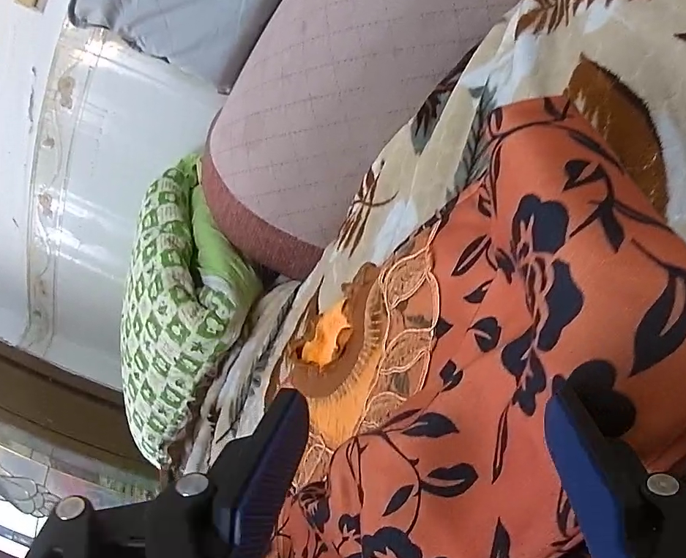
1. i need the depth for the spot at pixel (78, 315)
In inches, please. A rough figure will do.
approximately 46 in
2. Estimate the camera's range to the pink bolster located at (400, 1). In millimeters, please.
approximately 396 mm
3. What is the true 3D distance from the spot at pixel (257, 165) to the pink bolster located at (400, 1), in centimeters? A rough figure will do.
approximately 26 cm
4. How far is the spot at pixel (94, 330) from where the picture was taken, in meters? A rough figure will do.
approximately 1.20 m
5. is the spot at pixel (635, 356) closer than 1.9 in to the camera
no
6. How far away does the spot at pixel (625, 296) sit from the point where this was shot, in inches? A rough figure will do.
approximately 4 in
